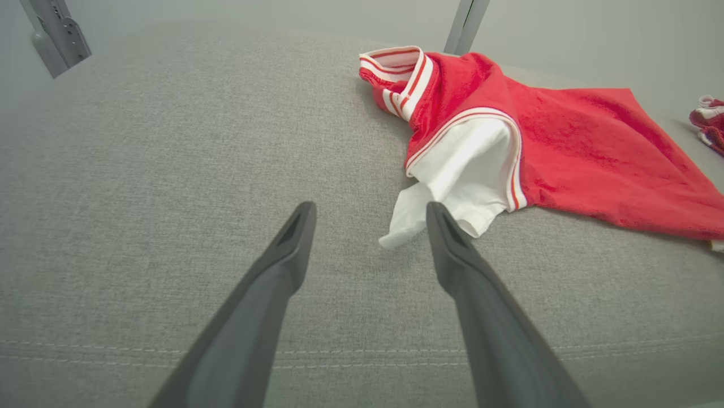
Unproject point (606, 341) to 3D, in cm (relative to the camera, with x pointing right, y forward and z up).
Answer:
(17.1, 18.3, -10.2)

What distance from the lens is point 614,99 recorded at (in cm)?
33.3

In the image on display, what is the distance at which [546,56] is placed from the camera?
77.7 cm

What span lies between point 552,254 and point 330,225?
169 millimetres

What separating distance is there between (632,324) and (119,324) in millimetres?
335

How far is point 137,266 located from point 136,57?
0.273 meters

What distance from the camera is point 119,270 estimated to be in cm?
15.2

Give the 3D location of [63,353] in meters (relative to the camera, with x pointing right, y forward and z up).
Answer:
(-0.159, 0.136, -0.085)

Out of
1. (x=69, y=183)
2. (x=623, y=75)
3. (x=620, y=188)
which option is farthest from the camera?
(x=623, y=75)

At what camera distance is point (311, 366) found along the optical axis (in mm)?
157

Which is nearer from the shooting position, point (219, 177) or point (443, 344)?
point (443, 344)

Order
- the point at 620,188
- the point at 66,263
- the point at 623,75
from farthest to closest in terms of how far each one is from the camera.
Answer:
1. the point at 623,75
2. the point at 620,188
3. the point at 66,263

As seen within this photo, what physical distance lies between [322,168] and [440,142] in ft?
0.297

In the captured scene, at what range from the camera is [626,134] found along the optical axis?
27.3 cm

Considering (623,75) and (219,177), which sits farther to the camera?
(623,75)

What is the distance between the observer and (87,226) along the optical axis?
16.0 centimetres

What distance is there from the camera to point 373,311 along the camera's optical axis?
0.168m

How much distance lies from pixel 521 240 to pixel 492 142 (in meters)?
0.085

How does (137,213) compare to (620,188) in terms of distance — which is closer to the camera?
(137,213)

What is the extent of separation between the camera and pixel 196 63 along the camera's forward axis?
29.6cm

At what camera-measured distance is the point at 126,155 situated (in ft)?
0.639

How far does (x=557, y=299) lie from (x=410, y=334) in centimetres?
11.2

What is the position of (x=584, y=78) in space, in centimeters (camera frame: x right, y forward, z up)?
(69.2, 82.5, 36.0)
